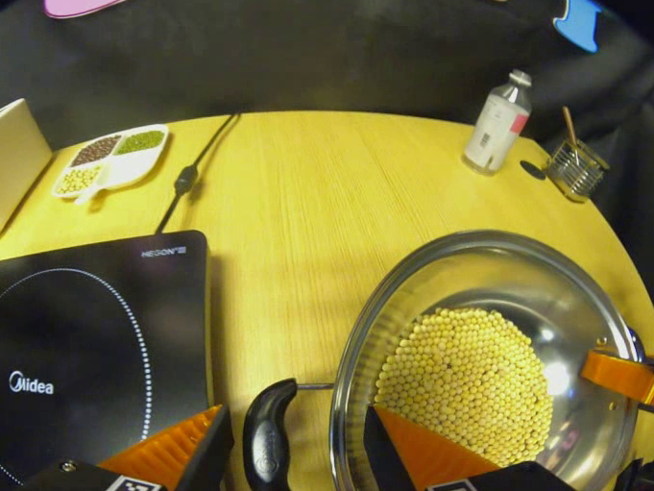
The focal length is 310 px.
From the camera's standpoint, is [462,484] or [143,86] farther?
[143,86]

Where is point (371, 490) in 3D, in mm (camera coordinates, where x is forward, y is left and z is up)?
(107, -27, -139)

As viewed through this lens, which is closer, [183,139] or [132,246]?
[132,246]

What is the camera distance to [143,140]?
1.125 ft

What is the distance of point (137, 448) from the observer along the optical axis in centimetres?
7.6

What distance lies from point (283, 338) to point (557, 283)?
0.219m

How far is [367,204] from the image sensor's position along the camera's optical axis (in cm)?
30.9

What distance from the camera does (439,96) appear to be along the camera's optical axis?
439 millimetres

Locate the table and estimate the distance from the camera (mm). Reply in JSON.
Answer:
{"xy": [309, 213], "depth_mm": 292}

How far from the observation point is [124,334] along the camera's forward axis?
0.147m

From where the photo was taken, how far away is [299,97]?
0.422 metres

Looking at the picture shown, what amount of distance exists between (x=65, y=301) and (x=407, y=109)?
1.770ft

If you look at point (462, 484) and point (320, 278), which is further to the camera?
point (320, 278)

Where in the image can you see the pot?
(580, 317)

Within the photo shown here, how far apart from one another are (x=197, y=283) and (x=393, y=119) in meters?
0.416

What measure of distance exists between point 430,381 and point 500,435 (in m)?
0.082

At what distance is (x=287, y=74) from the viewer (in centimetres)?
37.9

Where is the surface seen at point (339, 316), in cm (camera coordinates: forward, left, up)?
(22.4, -1.0, -6.0)

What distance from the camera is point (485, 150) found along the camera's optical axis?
35.0 cm
